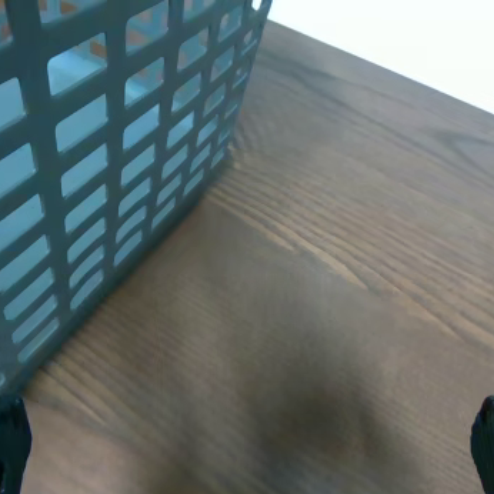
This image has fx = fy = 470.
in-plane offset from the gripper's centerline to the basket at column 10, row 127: 6.7 cm left, then 4.8 cm up
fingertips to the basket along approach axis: 6.4 cm
